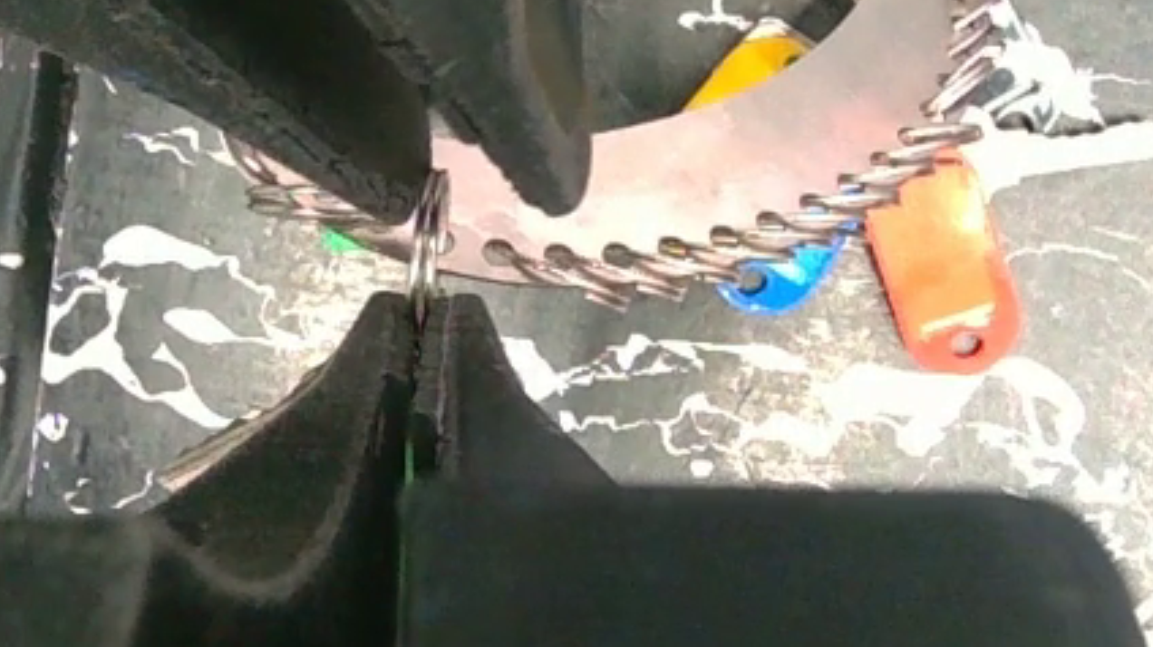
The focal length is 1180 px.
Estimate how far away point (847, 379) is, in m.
0.23
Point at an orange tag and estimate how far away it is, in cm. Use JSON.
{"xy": [936, 248], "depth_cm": 21.8}
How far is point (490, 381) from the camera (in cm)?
10.9
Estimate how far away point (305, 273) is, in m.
0.25
